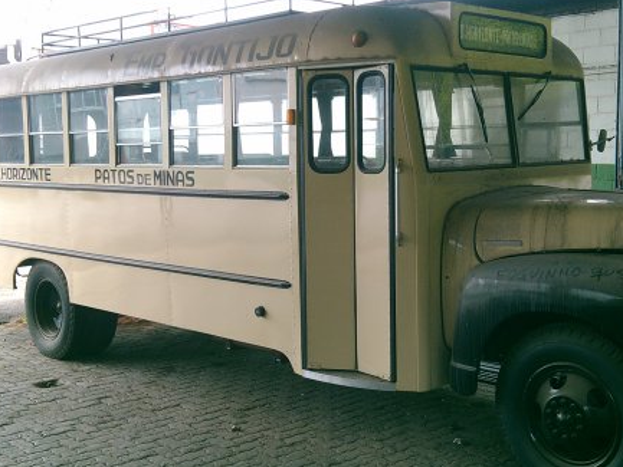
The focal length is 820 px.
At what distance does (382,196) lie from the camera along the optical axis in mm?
4910

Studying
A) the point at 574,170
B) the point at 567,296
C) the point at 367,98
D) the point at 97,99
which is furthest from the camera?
the point at 97,99

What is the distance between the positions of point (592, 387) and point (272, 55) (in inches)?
113

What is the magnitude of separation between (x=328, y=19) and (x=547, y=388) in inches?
103

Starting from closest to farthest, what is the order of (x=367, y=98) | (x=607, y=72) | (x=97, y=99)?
(x=367, y=98) < (x=97, y=99) < (x=607, y=72)

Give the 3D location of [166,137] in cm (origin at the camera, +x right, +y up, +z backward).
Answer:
(-111, 74, -630)

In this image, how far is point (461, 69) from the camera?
200 inches

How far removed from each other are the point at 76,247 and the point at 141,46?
6.26ft

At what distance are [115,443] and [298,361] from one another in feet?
4.40

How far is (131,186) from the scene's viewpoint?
6659 mm

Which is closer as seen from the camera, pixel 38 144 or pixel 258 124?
pixel 258 124

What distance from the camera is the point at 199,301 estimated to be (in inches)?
243

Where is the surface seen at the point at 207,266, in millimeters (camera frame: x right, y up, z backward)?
(-763, -244, -6052)

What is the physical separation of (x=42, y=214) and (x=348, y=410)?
11.7ft

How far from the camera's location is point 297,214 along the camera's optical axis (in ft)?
17.4

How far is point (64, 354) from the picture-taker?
7.65m

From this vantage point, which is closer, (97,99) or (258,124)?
(258,124)

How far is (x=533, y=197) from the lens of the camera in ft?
15.9

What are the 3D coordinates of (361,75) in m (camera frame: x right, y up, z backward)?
(0.31, 0.97, -4.97)

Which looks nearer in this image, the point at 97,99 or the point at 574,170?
the point at 574,170

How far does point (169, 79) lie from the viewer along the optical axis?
627 centimetres

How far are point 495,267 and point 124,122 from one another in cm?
358

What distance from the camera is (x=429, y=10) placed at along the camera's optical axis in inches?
203
